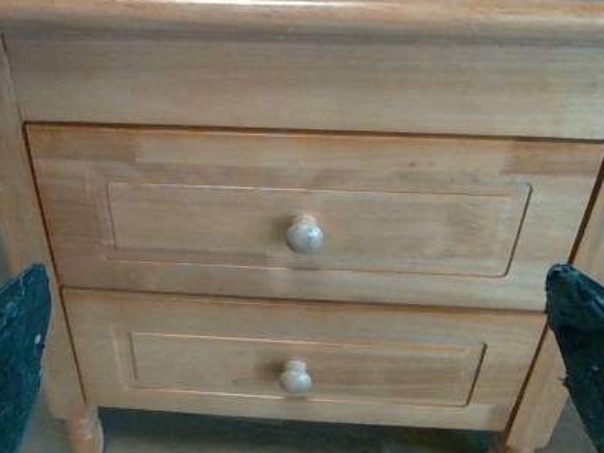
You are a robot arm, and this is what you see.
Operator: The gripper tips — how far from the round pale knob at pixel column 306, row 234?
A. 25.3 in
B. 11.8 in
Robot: B
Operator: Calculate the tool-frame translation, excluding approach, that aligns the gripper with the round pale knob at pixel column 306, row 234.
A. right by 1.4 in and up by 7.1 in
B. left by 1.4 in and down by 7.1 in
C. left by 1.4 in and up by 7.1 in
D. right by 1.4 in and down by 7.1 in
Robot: D
